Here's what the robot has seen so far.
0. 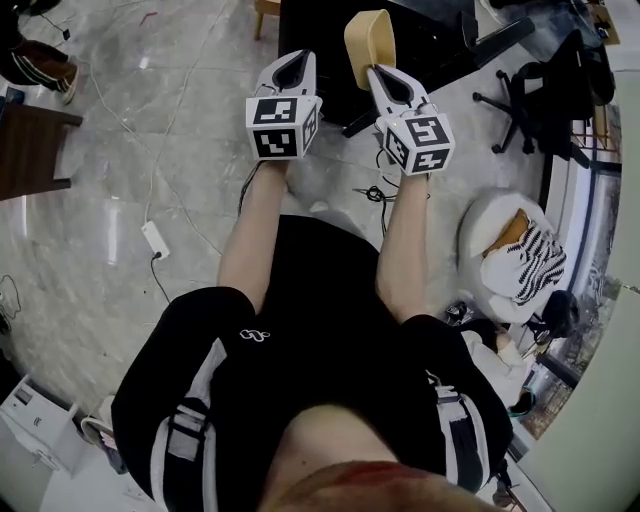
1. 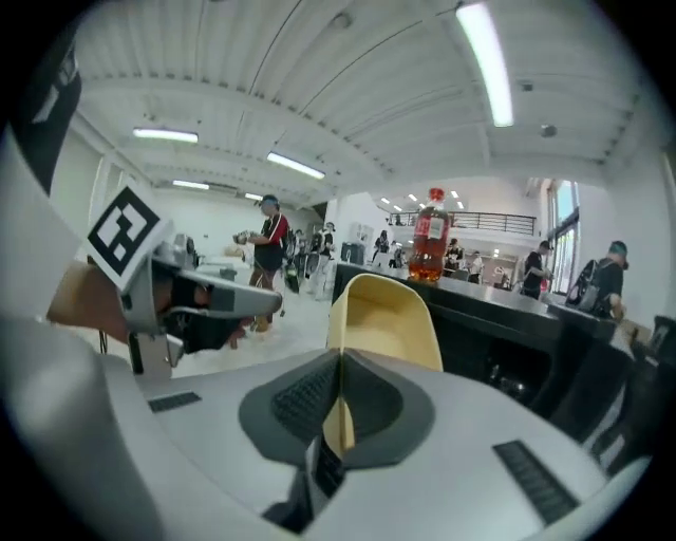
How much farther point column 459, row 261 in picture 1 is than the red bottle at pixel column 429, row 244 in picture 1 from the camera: 3.00 metres.
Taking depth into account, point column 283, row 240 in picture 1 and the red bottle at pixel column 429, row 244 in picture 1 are 1.75 metres apart.
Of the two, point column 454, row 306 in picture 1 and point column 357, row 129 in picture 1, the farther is point column 357, row 129 in picture 1.
